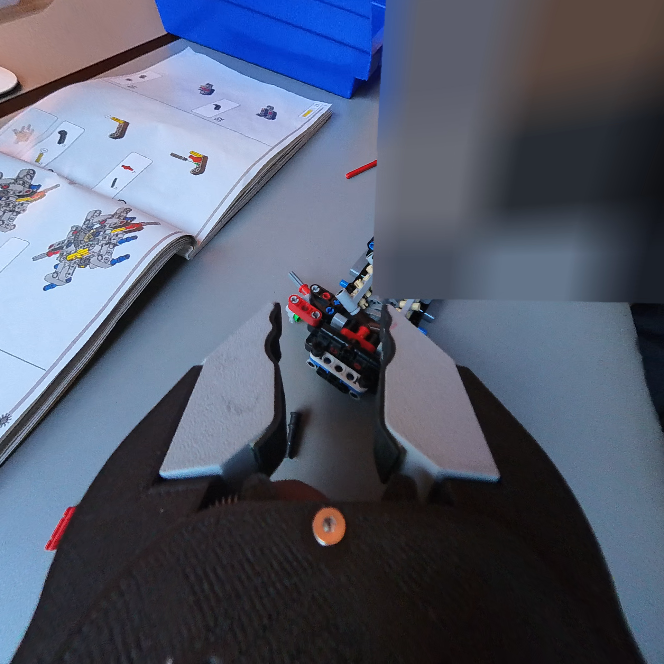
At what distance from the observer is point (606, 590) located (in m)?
0.046

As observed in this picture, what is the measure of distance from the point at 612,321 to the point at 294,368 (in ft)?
0.912

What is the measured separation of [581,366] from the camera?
21.3cm

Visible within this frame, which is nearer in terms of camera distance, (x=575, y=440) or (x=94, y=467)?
(x=94, y=467)

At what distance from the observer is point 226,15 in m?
0.329

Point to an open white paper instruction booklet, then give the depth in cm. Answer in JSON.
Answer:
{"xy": [144, 180], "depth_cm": 22.1}

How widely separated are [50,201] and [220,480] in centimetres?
24.4

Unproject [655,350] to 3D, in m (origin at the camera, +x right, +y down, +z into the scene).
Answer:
(0.276, 0.016, 0.238)

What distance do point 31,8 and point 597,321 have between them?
546 millimetres

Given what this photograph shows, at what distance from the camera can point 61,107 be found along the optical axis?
23.5 centimetres

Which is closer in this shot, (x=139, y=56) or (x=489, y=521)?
(x=489, y=521)

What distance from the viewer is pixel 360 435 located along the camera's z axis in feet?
0.535

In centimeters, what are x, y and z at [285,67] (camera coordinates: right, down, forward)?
(-5.9, -33.7, 35.6)

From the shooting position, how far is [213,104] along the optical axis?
284mm

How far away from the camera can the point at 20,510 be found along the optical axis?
0.123 metres

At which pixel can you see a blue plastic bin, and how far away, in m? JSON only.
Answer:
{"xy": [287, 36], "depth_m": 0.327}

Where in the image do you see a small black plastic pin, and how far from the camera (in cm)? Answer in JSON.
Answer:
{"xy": [294, 425], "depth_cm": 15.4}

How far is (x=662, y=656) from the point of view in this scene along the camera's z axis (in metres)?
0.135

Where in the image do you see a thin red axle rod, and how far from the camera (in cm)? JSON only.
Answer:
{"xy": [361, 168], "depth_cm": 28.5}

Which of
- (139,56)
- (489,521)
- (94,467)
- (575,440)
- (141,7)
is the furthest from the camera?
(141,7)

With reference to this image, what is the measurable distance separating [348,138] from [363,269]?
20.6cm
